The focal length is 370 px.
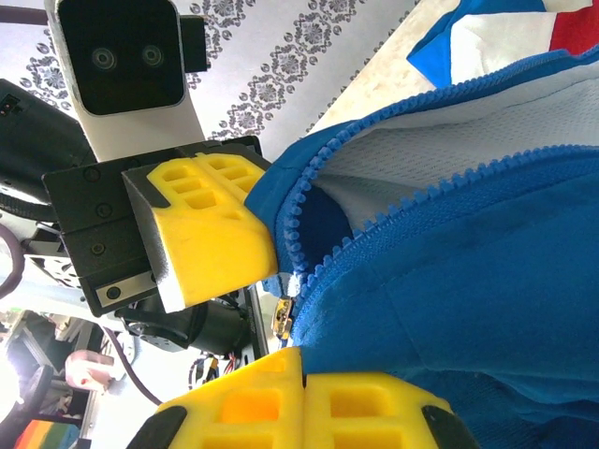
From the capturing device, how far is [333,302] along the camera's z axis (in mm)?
82

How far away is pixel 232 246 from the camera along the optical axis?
111 mm

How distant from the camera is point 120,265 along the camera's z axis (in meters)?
0.162

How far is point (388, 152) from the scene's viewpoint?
0.113m

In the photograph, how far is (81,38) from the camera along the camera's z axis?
0.135m

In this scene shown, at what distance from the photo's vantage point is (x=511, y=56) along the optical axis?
316mm

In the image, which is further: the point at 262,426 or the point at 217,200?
the point at 217,200

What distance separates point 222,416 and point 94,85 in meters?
0.138

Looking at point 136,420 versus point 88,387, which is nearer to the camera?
point 136,420

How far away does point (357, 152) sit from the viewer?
0.113 metres

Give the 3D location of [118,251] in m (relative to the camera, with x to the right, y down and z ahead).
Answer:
(-0.079, 0.010, 0.159)

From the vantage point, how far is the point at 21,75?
1.749ft

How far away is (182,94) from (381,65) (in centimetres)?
43.9

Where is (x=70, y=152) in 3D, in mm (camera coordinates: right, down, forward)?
(-131, -43, 209)

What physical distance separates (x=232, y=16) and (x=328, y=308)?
0.600 m

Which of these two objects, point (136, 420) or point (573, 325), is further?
point (136, 420)

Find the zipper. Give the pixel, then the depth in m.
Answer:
[299,201], 0.106 m

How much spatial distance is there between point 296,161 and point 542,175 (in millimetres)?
64

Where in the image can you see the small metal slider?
(281,318)
